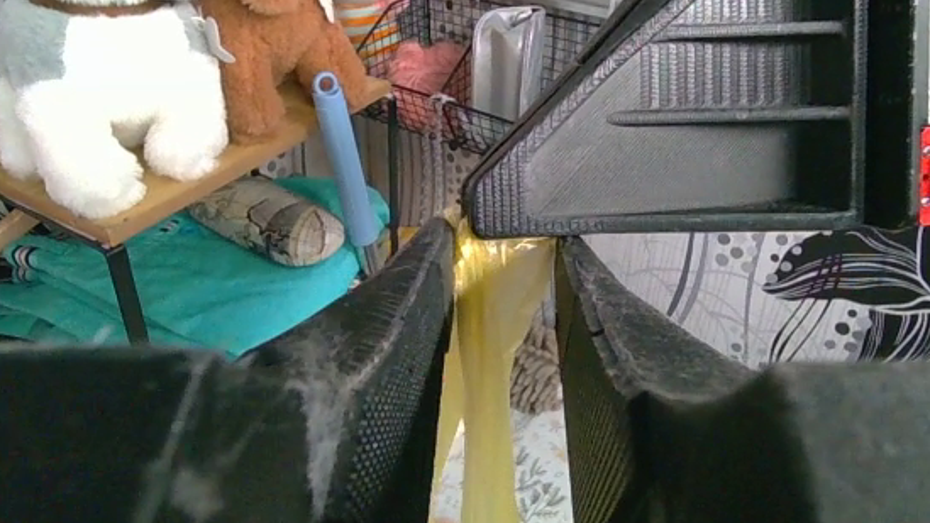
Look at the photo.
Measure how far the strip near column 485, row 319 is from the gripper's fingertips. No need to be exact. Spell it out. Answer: Two centimetres.
